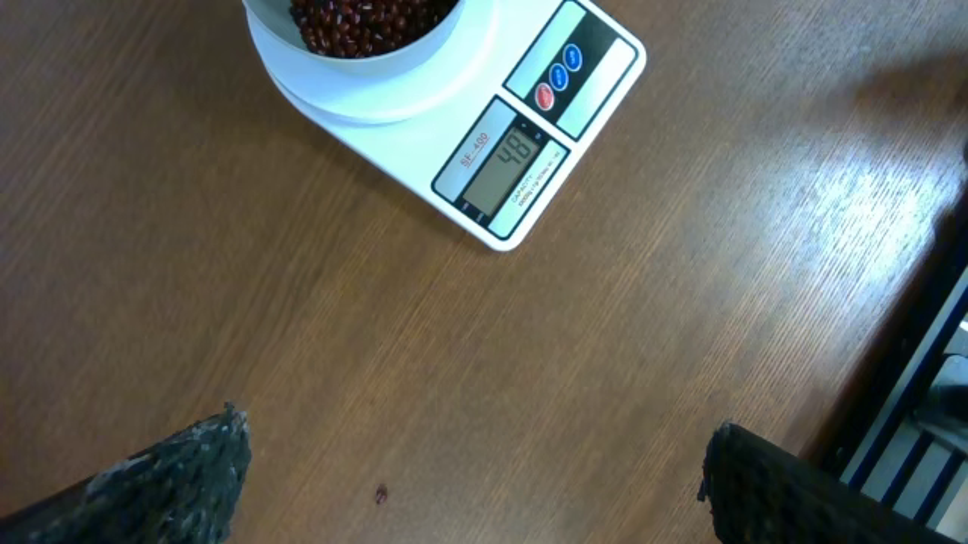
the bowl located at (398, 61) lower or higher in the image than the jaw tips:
higher
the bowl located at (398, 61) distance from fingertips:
21 centimetres
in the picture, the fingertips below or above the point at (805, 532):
above
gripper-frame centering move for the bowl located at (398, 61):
left 4 centimetres; up 6 centimetres
